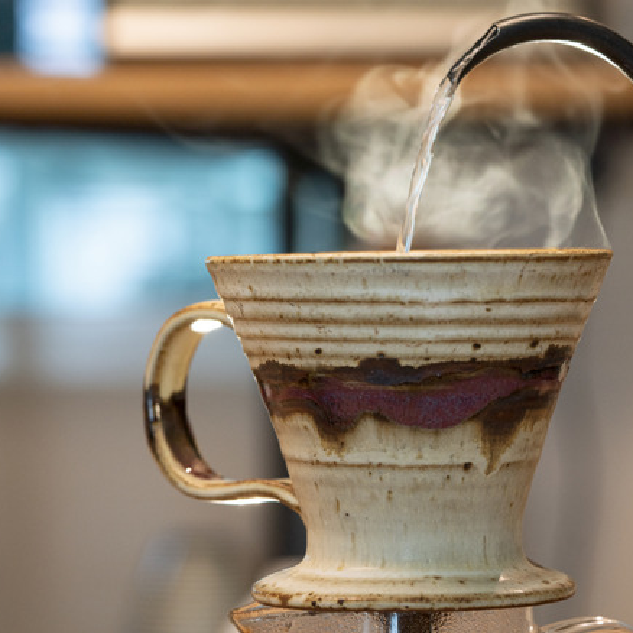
**Between the ceramic coffee dripper near <392, 414> and the ribbed ceramic rim near <419, 255>, how far is it in centimeters?**
5.0 centimetres.

**Depth reading at the dripper base in centimeters?**
58.3 centimetres.

**What's the distance to the ribbed ceramic rim from the camera position in centimeters?**
57.3 centimetres.

**At what distance from the camera does the ceramic coffee dripper near <392, 414> appear in centimeters?**
59.0 centimetres.

**From the camera, how far is the spot at pixel <320, 473> in centimeters?**
60.8 centimetres.

**is the spot at pixel <252, 320> closer than 100 centimetres to the camera**
Yes.

**what depth is the spot at pixel <360, 298> at
Report lengths in centimeters.**
57.9 centimetres.

